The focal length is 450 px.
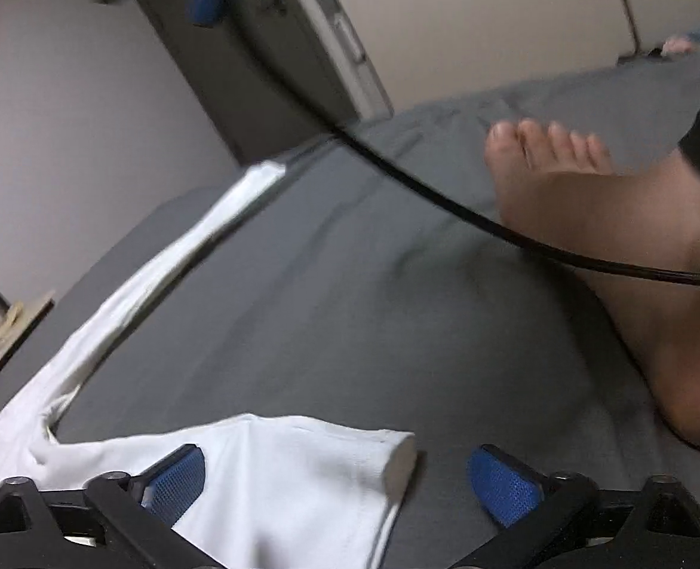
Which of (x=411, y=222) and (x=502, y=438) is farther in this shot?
(x=411, y=222)

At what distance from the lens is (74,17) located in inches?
76.68

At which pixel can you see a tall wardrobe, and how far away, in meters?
(487, 35), 1.592 meters

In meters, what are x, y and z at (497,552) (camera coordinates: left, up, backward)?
(-0.026, -0.045, -0.065)

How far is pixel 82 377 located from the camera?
1.209 feet

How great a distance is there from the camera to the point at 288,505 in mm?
172

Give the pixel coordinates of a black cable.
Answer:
(457, 208)

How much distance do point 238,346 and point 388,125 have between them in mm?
378

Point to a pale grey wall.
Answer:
[9, 107]

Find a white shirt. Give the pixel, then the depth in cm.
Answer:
[290,501], 17.3 cm

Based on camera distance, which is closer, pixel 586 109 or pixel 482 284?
pixel 482 284

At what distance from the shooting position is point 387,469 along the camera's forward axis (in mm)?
158

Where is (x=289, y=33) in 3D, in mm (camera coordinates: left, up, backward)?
(320, 1424, -2244)

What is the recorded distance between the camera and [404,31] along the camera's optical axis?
1.723 meters

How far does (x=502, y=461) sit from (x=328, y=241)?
270mm

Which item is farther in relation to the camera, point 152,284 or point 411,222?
point 152,284

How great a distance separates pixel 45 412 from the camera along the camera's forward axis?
0.331 m

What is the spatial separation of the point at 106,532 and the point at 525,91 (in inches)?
22.17

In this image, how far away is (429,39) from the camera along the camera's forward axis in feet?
5.617

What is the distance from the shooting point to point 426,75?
1.834 m

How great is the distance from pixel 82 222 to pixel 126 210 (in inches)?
10.96
